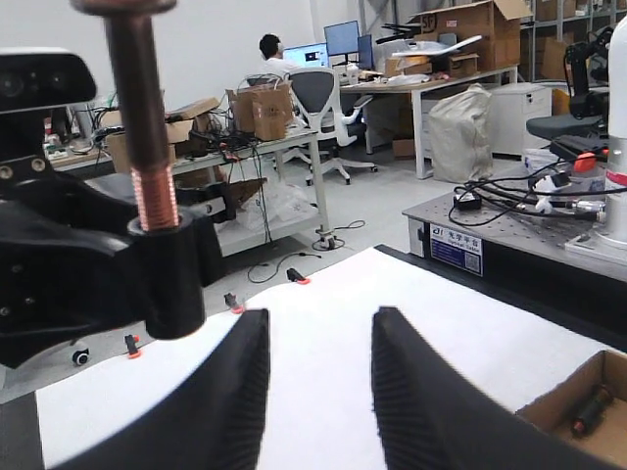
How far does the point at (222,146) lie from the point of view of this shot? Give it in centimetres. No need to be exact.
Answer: 243 cm
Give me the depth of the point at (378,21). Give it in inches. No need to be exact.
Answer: 211 in
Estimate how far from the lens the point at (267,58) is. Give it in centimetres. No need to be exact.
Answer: 409 cm
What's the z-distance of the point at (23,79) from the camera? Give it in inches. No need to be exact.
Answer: 8 in
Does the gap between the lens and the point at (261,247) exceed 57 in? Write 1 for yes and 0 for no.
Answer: 1
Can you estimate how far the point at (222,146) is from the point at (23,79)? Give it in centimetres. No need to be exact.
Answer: 228 cm
